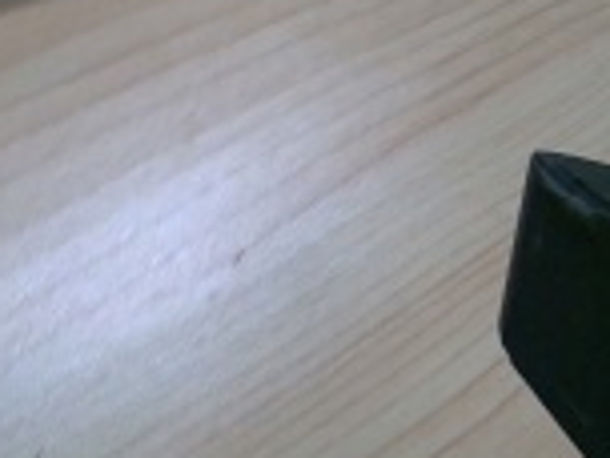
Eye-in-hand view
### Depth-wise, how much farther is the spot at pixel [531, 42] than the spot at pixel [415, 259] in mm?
46 millimetres

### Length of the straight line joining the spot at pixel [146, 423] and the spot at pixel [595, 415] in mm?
66 millimetres

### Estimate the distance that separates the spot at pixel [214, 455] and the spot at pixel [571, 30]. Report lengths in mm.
142 millimetres

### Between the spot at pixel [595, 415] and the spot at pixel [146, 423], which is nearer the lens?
the spot at pixel [595, 415]

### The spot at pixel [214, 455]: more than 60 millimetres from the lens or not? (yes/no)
yes

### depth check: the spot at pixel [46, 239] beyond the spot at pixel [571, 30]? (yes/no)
no

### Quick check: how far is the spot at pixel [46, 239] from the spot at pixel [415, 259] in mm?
68 millimetres

